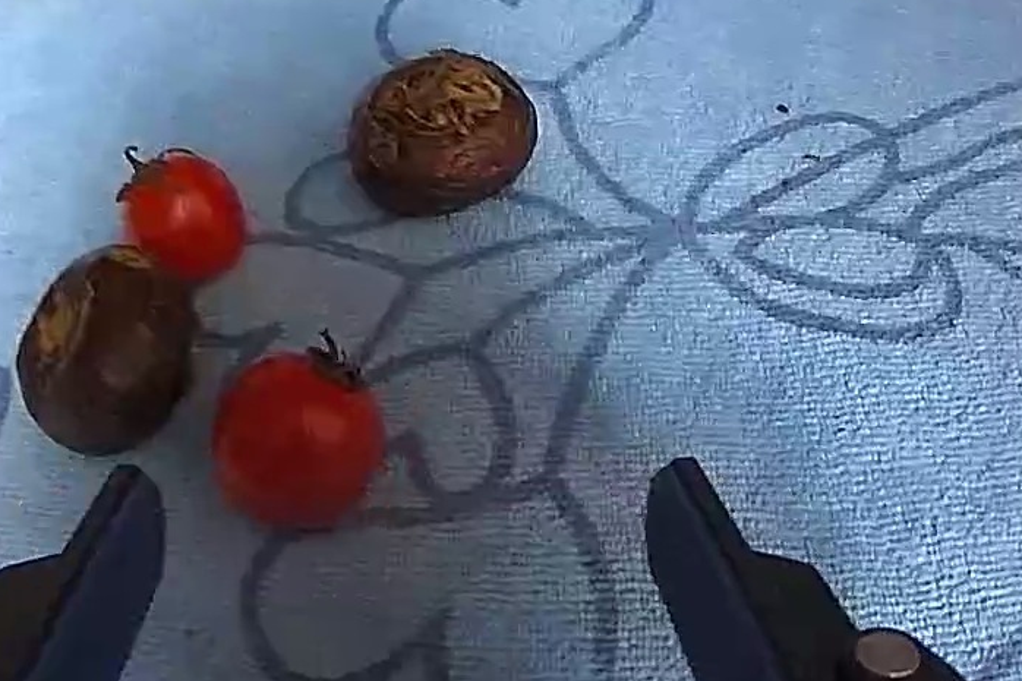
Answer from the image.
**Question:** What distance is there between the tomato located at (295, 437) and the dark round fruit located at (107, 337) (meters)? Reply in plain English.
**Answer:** About 0.041 metres, straight-line.

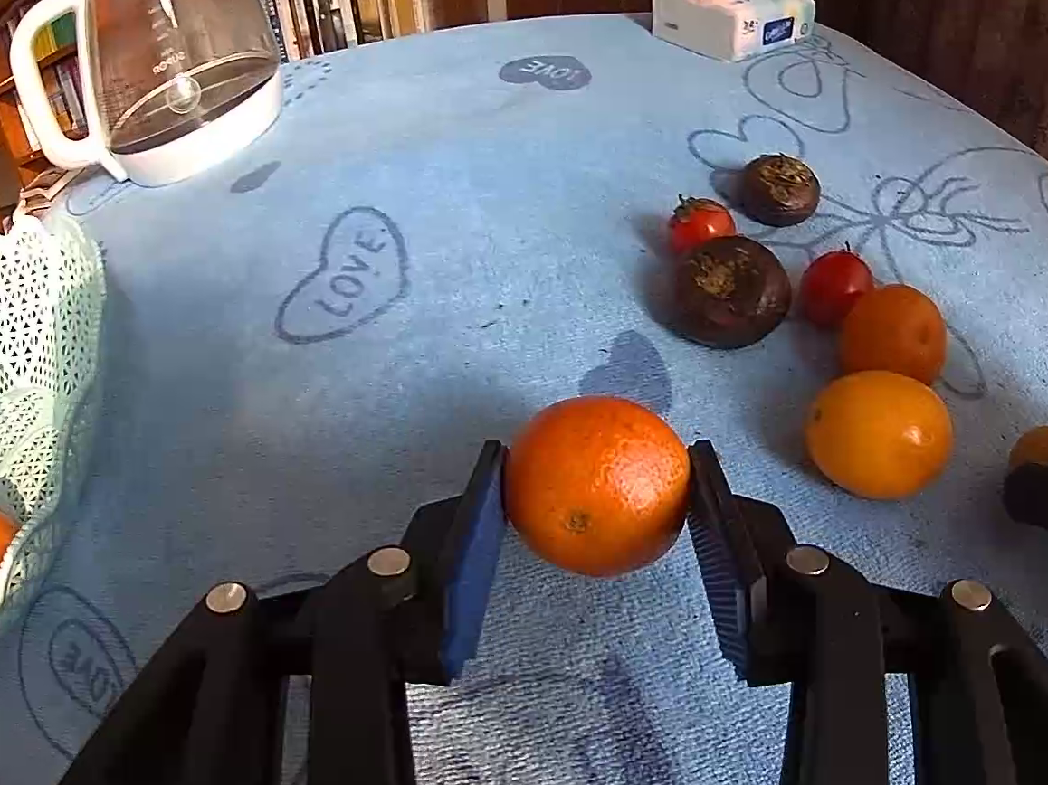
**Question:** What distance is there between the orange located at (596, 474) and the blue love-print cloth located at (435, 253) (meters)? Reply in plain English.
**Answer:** About 0.155 metres, straight-line.

